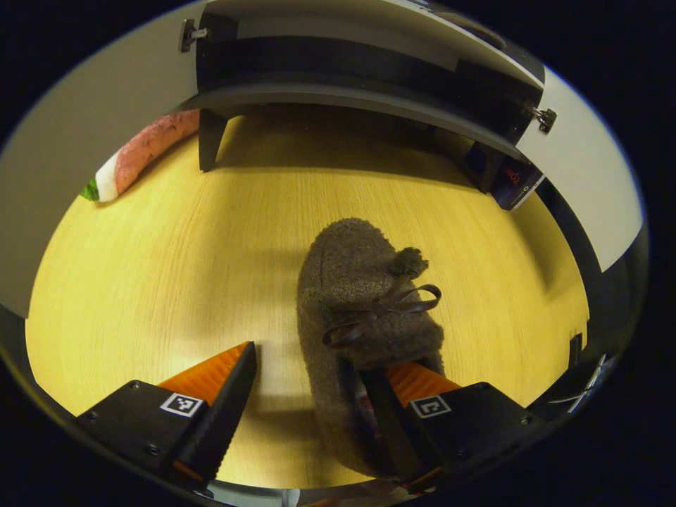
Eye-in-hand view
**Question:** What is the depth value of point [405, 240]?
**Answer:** 24.2 centimetres

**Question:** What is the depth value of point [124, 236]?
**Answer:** 17.4 centimetres

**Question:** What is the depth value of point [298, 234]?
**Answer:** 21.9 centimetres

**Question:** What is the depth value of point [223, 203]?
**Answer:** 22.5 centimetres

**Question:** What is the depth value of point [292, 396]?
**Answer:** 13.7 centimetres

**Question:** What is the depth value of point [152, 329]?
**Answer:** 13.5 centimetres

